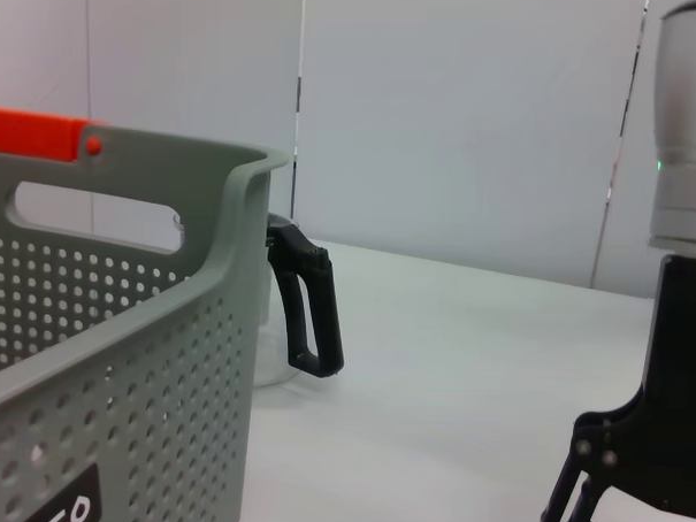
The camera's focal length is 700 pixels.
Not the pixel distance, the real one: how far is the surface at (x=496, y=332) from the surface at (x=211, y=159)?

It comes to 402 millimetres.

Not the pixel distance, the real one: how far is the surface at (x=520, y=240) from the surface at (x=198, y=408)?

It comes to 651 millimetres.

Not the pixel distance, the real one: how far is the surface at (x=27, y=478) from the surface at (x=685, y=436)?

It comes to 222 millimetres.

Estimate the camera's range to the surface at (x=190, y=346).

260 millimetres, roughly.

